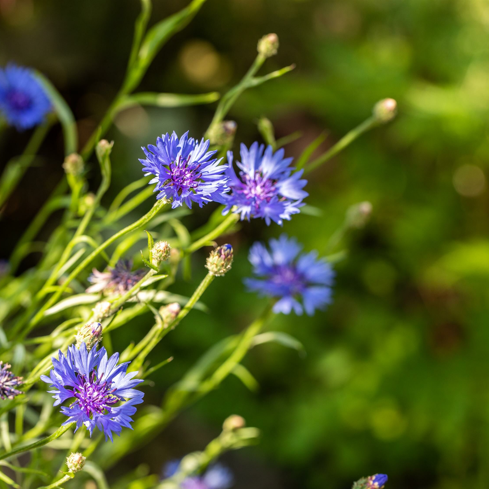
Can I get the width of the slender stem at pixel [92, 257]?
0.3 centimeters

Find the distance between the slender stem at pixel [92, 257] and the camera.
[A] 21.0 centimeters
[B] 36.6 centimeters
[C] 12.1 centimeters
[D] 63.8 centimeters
B

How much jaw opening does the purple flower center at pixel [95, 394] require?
1.8 centimeters

